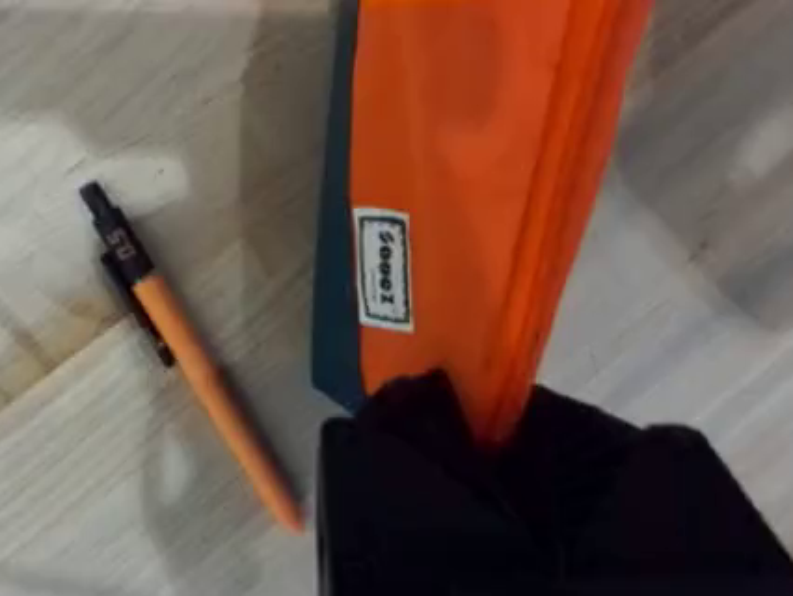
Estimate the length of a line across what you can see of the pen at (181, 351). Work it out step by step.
Real span ≈ 14.2 cm
Edge pixels: (82, 187), (288, 528)
Apparent span = √((288 - 82)² + (528 - 187)²) = 398 px
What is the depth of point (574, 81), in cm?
15.3
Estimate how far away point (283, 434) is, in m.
0.255
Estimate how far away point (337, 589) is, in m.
0.121
